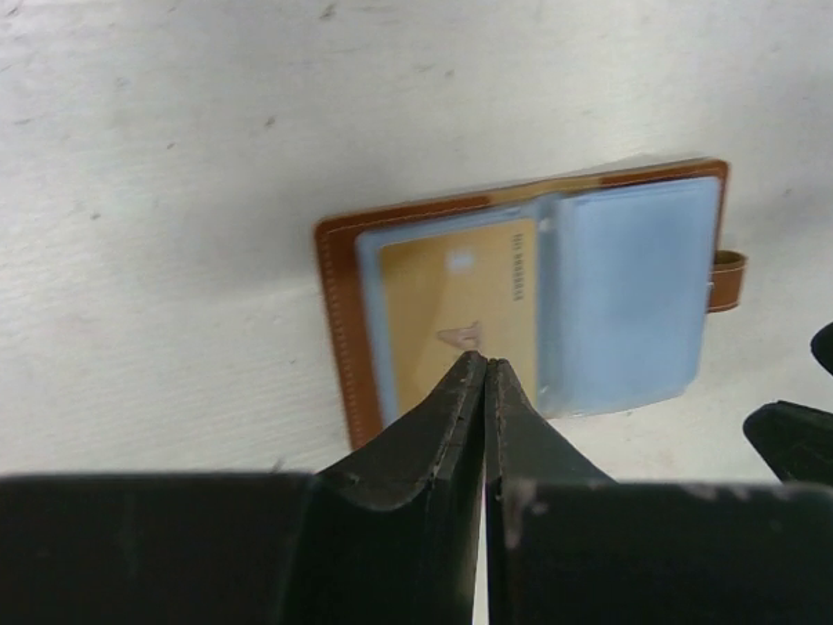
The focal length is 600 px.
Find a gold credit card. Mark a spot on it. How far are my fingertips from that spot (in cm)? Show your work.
Where the fingertips would meet: pixel (485, 369), depth ~ 14.9 cm
Gold credit card: pixel (459, 275), depth ~ 20.1 cm
Forward = object depth - fingertip depth = 20.1 - 14.9 = 5.2 cm
Right of the fingertips ~ -1.1 cm
Down from the fingertips ~ -2.5 cm
Distance = sqrt(forward**2 + right**2 + down**2) = sqrt(5.2**2 + (-1.1)**2 + (-2.5)**2) = 5.9 cm
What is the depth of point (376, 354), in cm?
20.3
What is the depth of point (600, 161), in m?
0.218
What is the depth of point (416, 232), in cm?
18.9
